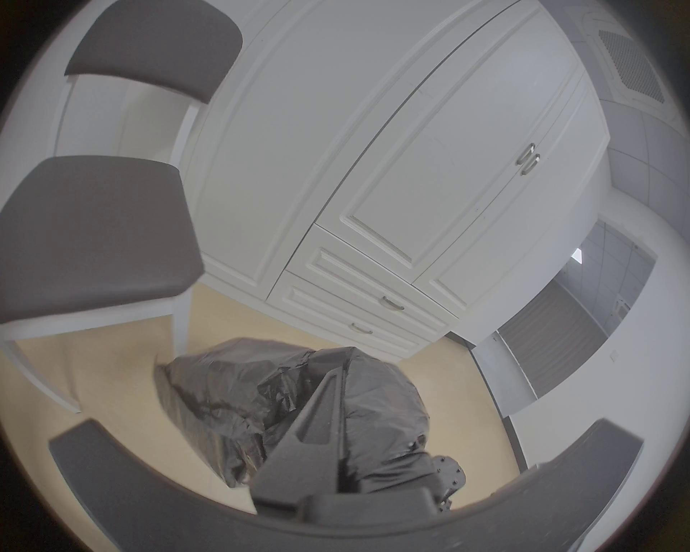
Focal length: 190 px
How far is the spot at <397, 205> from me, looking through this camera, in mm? Close to 484 mm.
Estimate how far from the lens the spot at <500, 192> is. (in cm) It's 45 cm away.
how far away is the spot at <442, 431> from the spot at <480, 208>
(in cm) The distance is about 114 cm.
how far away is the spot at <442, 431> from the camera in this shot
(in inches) It's about 31 in away.
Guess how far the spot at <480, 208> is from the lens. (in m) Roughly 0.49 m.
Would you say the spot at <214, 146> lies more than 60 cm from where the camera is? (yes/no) No.
